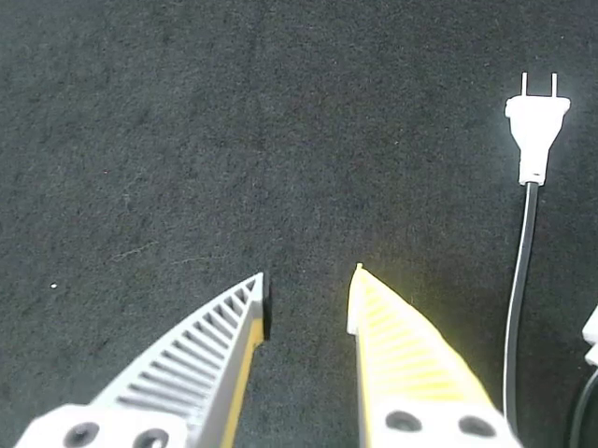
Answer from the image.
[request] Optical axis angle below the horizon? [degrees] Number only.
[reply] 70
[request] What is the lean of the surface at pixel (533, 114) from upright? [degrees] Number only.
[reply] 84
